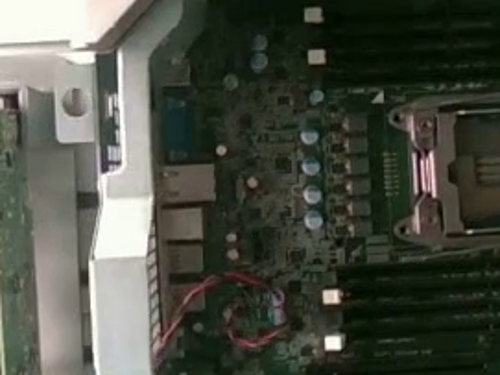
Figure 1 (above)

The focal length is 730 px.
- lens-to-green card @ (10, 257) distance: 317 mm
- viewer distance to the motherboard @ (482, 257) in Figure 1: 356 mm
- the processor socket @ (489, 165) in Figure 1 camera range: 354 mm
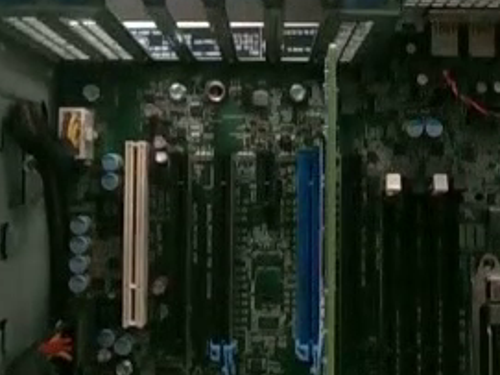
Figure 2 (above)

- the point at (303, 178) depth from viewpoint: 346 mm
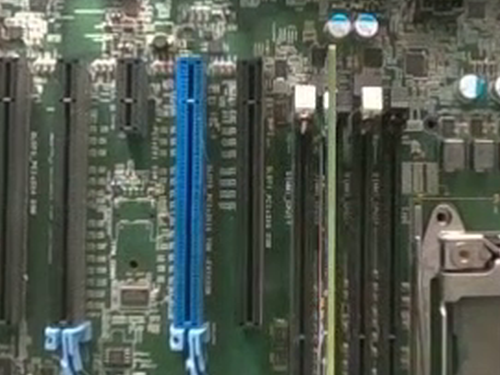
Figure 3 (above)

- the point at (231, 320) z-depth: 254 mm
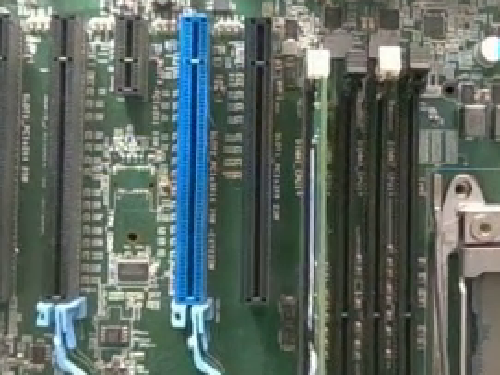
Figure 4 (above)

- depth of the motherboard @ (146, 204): 238 mm
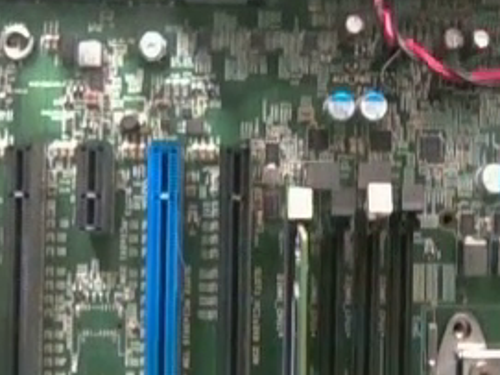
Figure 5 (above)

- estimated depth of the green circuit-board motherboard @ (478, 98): 215 mm
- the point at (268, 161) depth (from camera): 217 mm
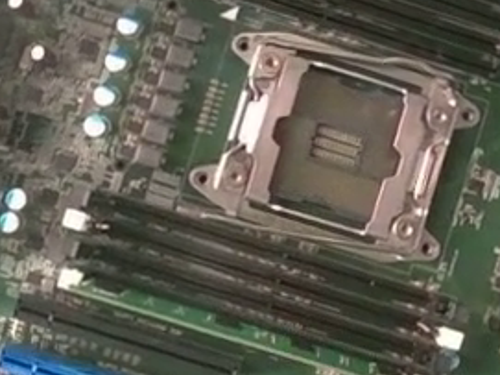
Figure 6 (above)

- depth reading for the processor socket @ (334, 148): 288 mm
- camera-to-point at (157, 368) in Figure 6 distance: 294 mm
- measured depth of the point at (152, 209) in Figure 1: 225 mm
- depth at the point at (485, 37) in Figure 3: 251 mm
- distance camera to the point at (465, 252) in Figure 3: 246 mm
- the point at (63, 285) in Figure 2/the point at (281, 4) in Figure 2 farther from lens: the point at (63, 285) in Figure 2
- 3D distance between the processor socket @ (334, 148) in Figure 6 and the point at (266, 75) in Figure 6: 40 mm
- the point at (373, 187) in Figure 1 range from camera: 359 mm
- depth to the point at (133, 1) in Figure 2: 254 mm
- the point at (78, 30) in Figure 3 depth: 256 mm
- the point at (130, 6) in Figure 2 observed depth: 256 mm
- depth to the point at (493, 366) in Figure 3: 248 mm
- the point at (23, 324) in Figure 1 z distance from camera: 334 mm
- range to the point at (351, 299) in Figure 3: 250 mm
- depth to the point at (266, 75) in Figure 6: 285 mm
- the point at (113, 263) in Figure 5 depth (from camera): 219 mm
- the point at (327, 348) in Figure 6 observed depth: 289 mm
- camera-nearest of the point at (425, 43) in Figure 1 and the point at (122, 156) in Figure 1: the point at (122, 156) in Figure 1
